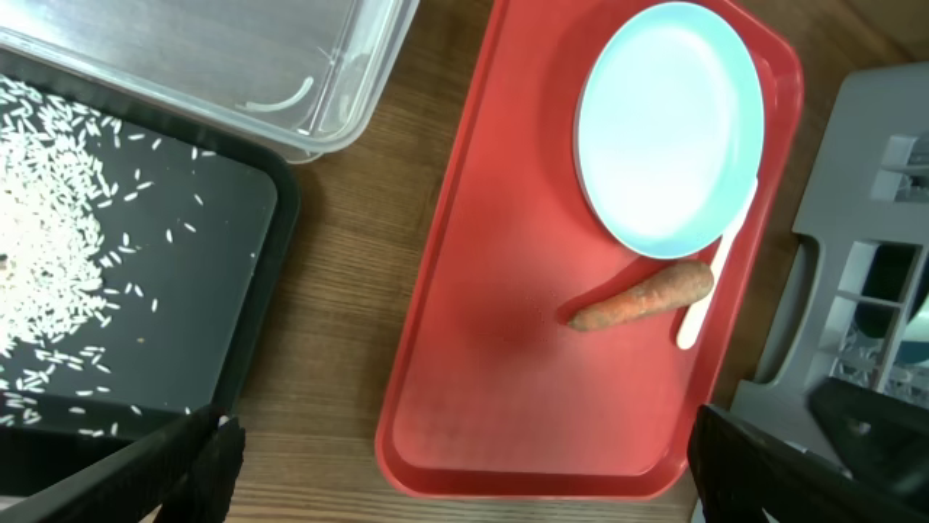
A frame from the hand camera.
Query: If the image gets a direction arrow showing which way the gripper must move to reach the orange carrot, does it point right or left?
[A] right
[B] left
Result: A
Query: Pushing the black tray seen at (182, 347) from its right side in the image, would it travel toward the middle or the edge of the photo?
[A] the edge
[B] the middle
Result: A
